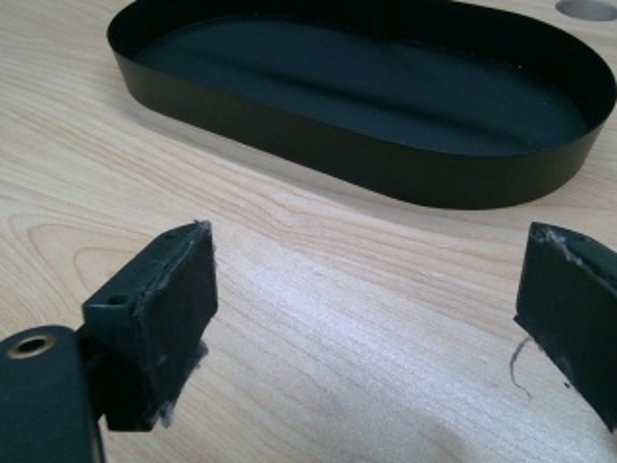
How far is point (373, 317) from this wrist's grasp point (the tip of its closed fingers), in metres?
0.044

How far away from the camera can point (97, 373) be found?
6.6 centimetres

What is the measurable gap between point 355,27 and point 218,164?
0.169 meters

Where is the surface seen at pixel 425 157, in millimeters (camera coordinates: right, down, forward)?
(47, -30, 167)

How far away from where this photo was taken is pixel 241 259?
17.0 cm

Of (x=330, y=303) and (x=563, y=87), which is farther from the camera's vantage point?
(x=563, y=87)

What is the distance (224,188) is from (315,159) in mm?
45

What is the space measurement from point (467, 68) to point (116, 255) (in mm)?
233

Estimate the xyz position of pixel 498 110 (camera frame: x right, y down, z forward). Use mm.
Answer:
(108, -68, 231)

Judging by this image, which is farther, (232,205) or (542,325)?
(232,205)

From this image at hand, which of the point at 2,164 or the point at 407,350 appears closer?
the point at 407,350

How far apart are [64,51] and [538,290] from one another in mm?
355

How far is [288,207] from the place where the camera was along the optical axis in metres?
0.189

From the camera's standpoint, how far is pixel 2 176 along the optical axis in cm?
21.7

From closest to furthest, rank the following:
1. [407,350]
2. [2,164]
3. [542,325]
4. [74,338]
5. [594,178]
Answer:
[74,338]
[542,325]
[407,350]
[594,178]
[2,164]

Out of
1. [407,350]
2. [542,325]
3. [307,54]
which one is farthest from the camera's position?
[307,54]

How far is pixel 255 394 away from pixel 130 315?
0.077 meters

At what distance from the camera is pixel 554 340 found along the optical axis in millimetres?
83

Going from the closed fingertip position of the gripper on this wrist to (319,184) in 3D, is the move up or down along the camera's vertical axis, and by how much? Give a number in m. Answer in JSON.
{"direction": "up", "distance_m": 0.029}

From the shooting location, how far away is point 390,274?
0.160m

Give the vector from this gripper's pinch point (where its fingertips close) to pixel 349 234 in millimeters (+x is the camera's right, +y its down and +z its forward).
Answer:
(2, -5, 64)

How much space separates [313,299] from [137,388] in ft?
0.298

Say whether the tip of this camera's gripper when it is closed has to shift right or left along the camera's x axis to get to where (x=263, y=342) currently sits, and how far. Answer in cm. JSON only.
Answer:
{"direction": "left", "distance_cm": 3.1}

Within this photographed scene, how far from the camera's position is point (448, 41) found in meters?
0.278

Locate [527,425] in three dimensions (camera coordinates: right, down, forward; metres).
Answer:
(0.065, 0.057, 0.119)

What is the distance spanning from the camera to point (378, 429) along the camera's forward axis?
122 mm

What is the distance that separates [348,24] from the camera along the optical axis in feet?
1.011
